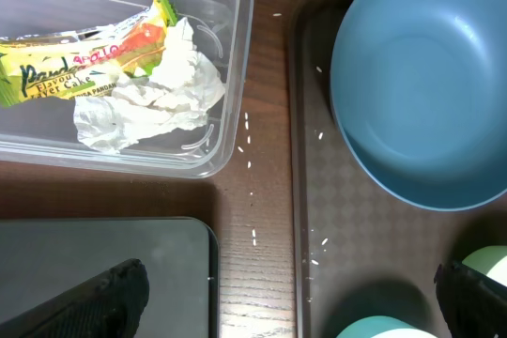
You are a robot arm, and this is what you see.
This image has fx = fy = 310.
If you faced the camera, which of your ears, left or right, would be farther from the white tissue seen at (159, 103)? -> left
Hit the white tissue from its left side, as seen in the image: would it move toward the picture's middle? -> yes
